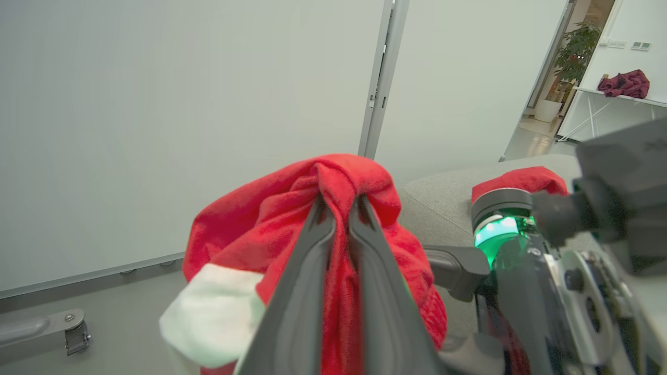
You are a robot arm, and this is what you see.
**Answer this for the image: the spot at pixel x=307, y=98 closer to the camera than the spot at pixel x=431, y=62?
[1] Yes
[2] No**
1

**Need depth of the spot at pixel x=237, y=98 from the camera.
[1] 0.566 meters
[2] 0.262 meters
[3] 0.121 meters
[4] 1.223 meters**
1

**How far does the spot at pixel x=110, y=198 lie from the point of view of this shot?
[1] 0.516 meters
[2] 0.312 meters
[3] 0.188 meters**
1

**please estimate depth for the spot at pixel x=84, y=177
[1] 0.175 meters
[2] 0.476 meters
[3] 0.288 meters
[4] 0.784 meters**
2

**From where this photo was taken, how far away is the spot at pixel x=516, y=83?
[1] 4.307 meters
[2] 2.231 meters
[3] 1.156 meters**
3

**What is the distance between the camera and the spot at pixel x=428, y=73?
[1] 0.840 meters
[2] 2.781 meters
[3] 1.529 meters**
1

